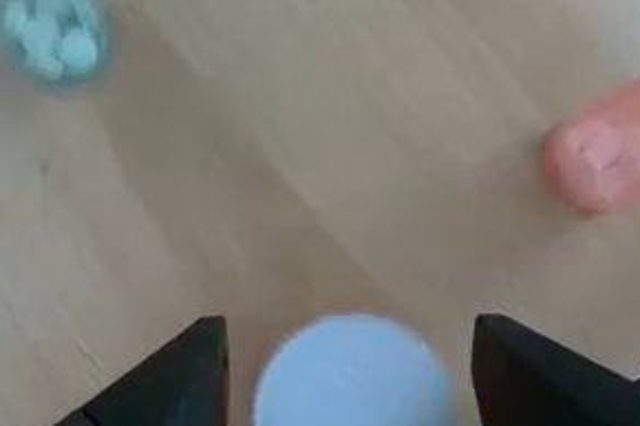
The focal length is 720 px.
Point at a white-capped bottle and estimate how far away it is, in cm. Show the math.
Pixel: (352, 420)
Opposite edges: (252, 421), (453, 421)
Span in pixels = 453 - 252 = 201 px
Physical span ~ 2.5 cm
Depth = focal length * physical span / span in pixels = 720 * 2.5 / 201 = 9.0 cm
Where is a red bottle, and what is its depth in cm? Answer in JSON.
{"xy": [634, 144], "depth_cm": 13.4}
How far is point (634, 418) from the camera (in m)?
0.071
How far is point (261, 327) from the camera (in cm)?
15.3
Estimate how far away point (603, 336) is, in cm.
15.8
